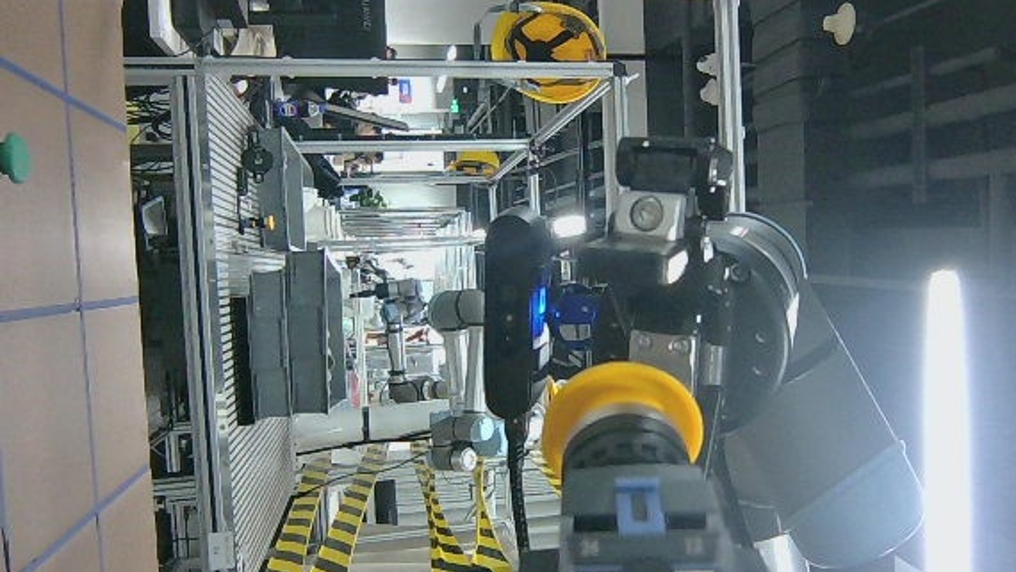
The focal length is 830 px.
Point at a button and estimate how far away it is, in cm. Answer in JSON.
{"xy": [13, 147], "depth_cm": 61.8}
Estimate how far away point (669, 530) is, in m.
0.14
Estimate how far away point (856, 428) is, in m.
0.41
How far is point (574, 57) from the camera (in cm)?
203.6
